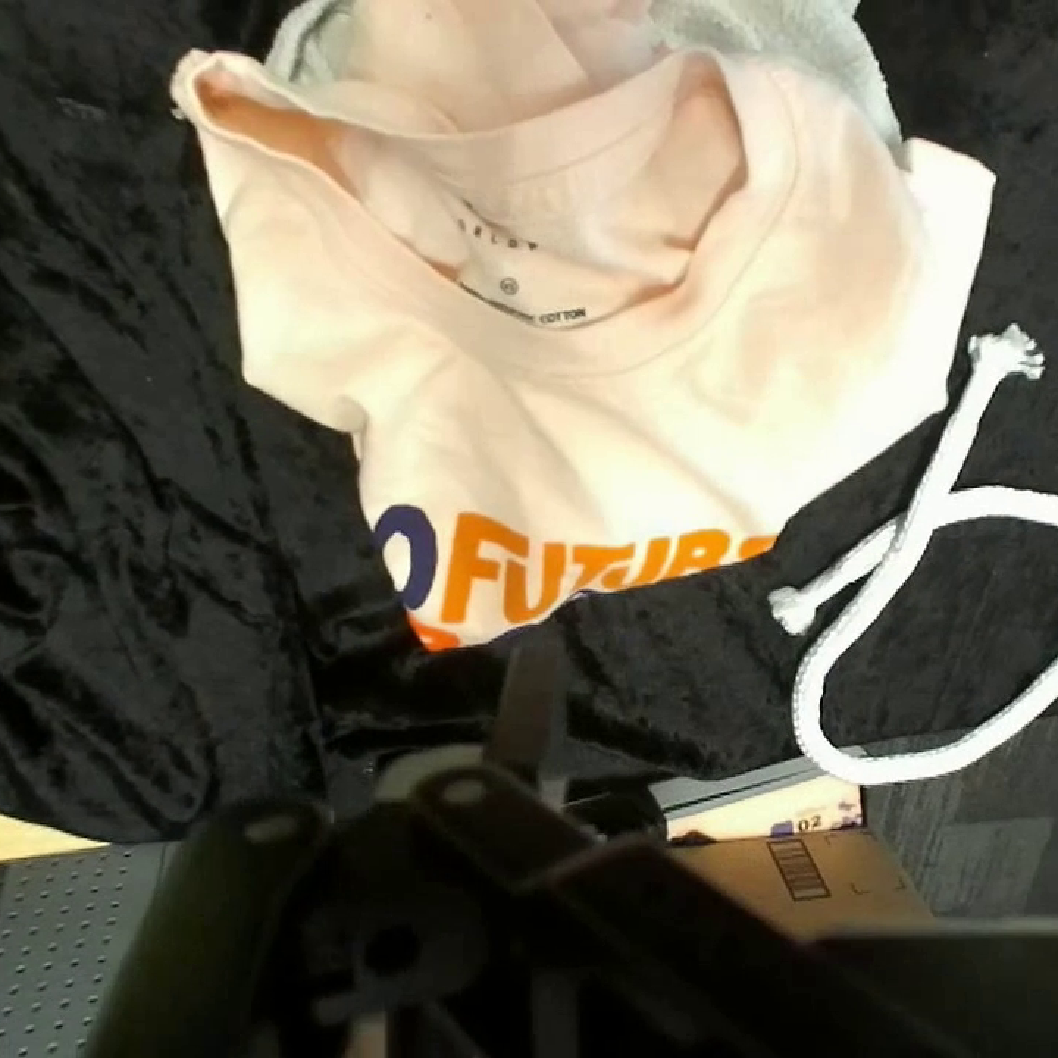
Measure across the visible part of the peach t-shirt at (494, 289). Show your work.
Actual span ≈ 23.9 cm
Edge pixels: (243, 368), (943, 150)
Span in pixels = √((943 - 243)² + (368 - 150)²) = 733 px
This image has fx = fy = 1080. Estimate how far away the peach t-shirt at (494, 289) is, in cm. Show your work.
Depth = focal length × actual span / span in pixels = 1080 × 23.9 / 733 = 35.2 cm
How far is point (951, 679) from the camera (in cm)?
57.3
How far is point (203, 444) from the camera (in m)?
0.415
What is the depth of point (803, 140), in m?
0.289
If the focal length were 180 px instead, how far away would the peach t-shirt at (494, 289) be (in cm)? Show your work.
Depth = focal length × actual span / span in pixels = 180 × 23.9 / 733 = 5.9 cm
